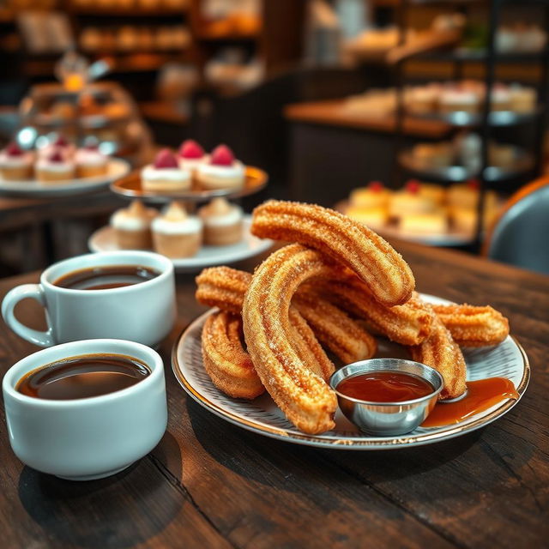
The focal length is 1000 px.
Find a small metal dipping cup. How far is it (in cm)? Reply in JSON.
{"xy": [387, 410], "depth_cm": 59.5}
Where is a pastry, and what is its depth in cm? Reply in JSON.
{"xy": [339, 244], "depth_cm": 66.6}
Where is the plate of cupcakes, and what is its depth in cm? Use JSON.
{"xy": [184, 234], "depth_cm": 91.0}
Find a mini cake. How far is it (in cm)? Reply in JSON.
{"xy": [177, 232], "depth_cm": 90.9}
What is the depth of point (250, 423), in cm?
60.7
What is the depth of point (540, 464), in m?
0.608
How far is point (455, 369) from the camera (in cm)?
65.1
